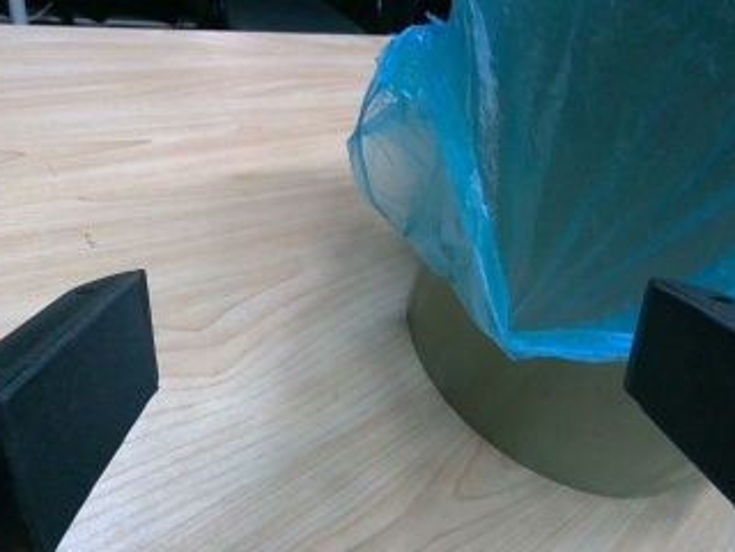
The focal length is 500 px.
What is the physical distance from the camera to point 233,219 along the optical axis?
282 mm

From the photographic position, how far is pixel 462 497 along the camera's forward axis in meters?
0.20

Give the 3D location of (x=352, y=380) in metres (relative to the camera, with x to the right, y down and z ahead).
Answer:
(-0.007, 0.046, 0.222)

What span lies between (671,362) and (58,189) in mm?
287

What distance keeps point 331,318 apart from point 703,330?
0.18 m

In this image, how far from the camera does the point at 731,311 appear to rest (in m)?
0.08

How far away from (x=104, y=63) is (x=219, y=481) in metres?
0.35

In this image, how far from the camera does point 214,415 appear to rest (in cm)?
19.1

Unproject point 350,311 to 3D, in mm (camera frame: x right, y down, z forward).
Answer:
(-9, 18, 253)

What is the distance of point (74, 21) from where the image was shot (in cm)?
182.2

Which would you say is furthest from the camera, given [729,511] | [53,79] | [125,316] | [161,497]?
[53,79]

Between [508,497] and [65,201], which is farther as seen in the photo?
[65,201]

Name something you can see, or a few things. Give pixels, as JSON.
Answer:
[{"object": "blue bag", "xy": [593, 173]}]

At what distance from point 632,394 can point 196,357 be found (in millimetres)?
168

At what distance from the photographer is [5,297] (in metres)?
0.20

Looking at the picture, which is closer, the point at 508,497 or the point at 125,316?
the point at 125,316

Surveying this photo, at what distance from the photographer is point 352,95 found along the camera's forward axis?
0.46m

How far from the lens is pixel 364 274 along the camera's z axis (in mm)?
278
